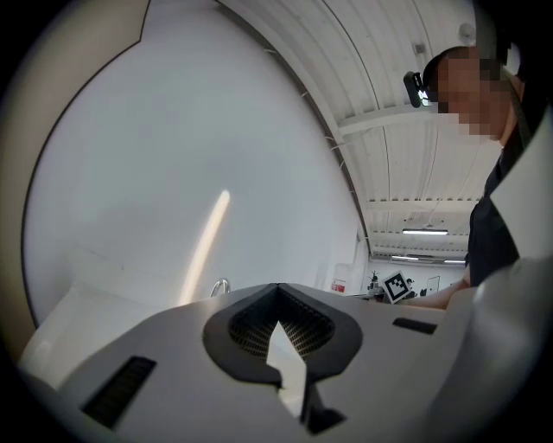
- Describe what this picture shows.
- A wide-angle view from a gripper shows a glossy white surface, a curved chrome fitting that looks like a tap, and a person wearing a head-mounted device on the right, under a white ceiling with strip lights.
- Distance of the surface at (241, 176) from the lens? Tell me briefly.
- Roughly 63.1 centimeters.
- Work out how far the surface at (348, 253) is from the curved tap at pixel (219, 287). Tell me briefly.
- Roughly 236.9 centimeters.
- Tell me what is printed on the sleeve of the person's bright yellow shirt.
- The person's shirt is dark, not bright yellow.
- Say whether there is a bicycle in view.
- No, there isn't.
